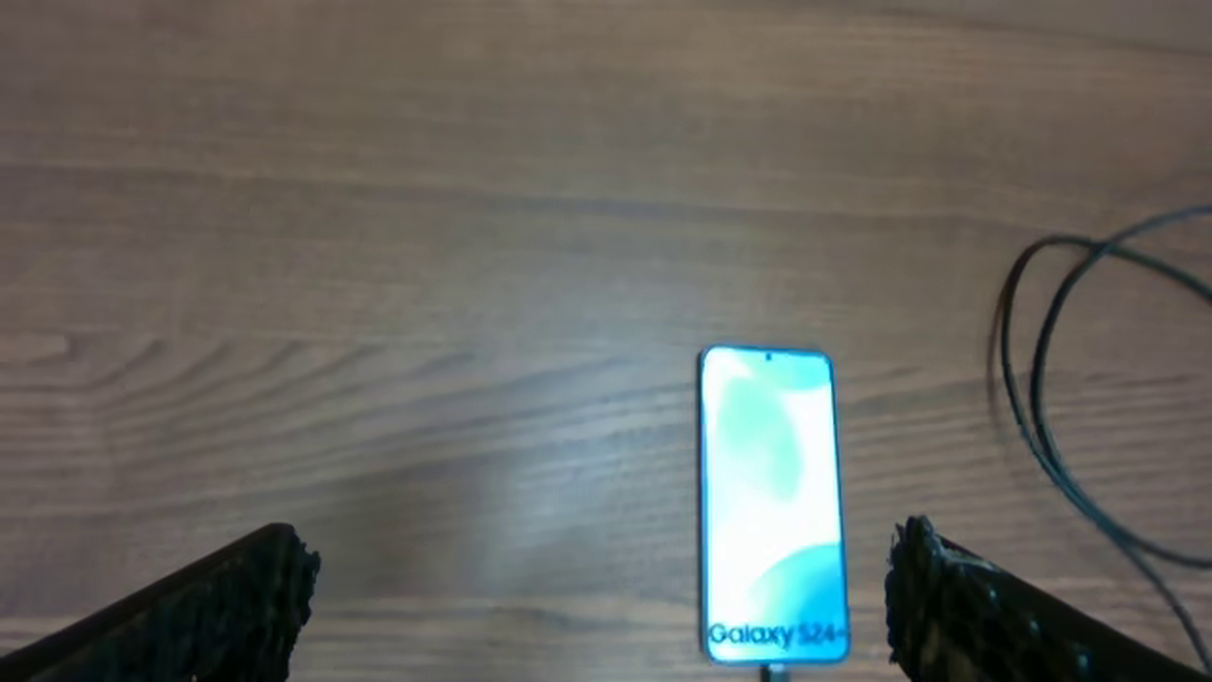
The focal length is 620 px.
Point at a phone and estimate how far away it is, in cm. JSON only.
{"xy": [777, 605], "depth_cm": 30.3}
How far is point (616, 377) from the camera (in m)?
0.328
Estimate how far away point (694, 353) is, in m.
0.340
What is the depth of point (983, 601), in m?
0.076
